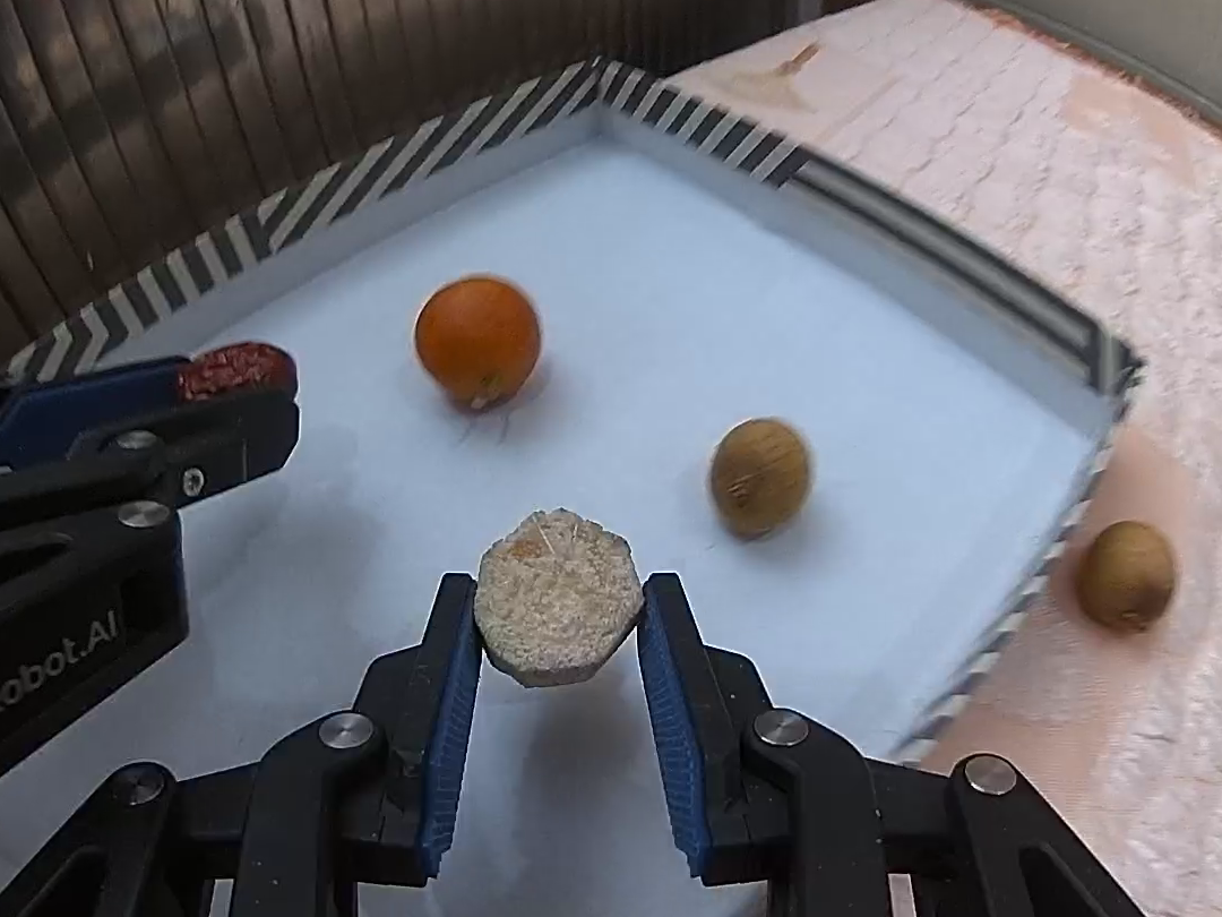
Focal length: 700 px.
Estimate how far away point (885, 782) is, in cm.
7.0
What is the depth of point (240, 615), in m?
0.151
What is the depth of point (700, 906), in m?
0.105
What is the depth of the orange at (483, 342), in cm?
17.6
